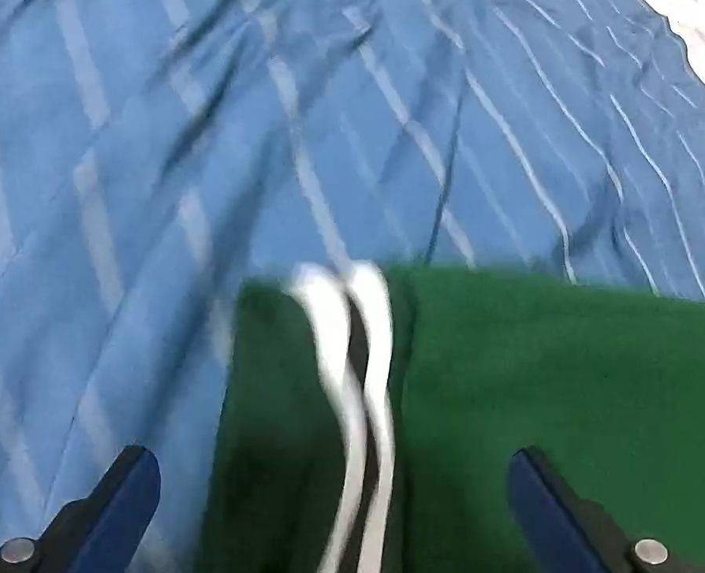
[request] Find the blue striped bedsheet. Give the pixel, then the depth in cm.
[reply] x=168, y=112, 22 centimetres
